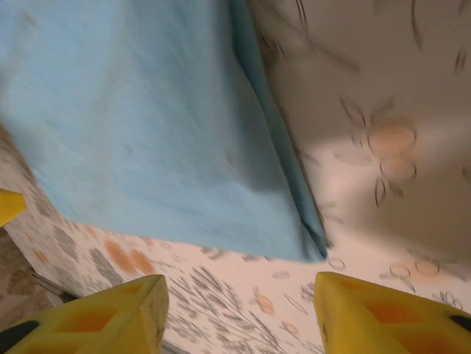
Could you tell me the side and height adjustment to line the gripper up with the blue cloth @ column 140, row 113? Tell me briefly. Roughly 43 millimeters left and 44 millimeters up.
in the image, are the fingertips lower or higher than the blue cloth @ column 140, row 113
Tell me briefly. In the image, the fingertips appear lower than the blue cloth @ column 140, row 113.
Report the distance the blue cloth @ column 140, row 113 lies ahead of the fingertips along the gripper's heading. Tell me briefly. About 55 millimeters, forward only.
